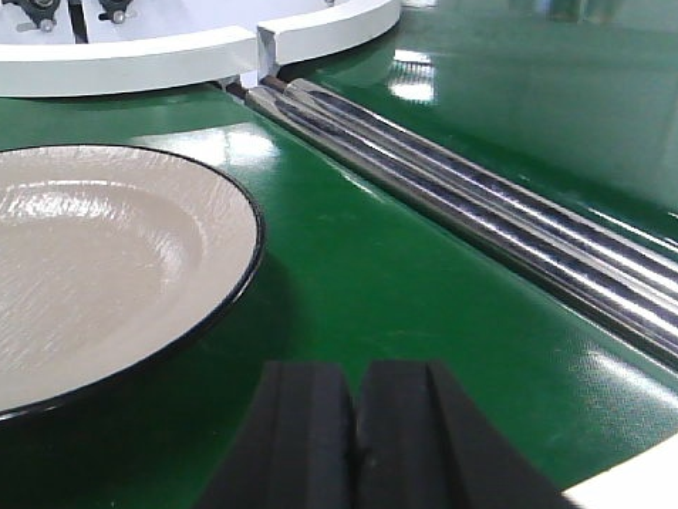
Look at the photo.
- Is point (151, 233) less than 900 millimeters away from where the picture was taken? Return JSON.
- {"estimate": true}
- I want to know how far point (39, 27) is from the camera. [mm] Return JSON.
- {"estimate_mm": 1018}
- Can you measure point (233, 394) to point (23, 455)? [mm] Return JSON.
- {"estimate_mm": 85}
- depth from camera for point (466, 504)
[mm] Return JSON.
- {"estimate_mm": 78}
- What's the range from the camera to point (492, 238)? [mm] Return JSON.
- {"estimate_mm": 431}
